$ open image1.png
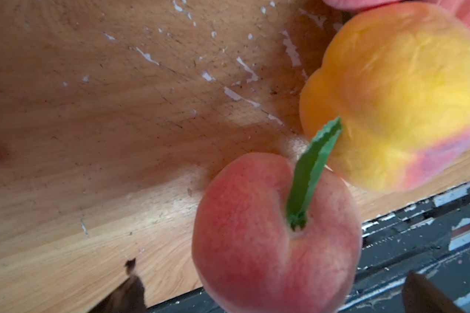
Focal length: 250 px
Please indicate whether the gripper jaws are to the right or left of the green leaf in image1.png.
Left
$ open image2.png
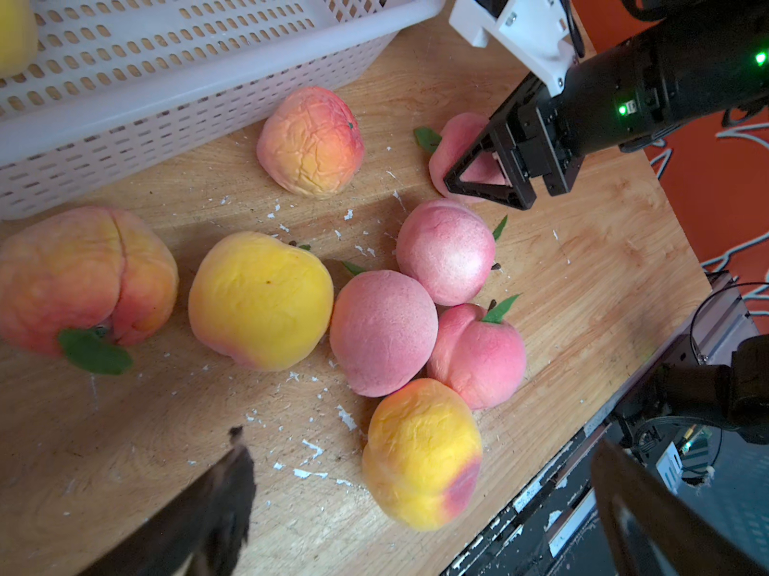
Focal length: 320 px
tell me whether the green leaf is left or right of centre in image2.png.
Left
